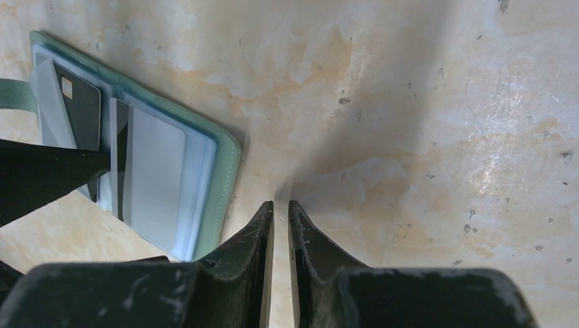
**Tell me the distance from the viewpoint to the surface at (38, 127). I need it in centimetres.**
21.9cm

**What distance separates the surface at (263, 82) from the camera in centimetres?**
13.4cm

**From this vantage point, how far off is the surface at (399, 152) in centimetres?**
12.1cm

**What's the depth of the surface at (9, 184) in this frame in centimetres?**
15.2cm

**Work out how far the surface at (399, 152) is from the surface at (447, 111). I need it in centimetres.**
2.3cm

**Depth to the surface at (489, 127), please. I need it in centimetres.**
10.5cm

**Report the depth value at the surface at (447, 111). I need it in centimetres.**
10.9cm

